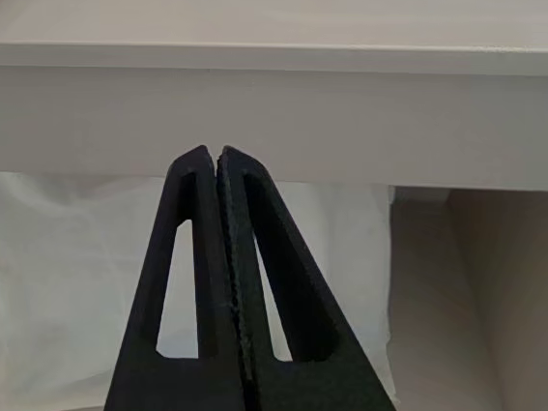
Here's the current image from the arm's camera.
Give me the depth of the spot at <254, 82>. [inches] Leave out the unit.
12.6

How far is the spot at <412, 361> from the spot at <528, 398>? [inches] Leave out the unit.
4.8

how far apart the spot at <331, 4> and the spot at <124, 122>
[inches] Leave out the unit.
4.9

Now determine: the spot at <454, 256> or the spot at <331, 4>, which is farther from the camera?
spot at <454, 256>

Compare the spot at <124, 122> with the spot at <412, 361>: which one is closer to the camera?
spot at <124, 122>

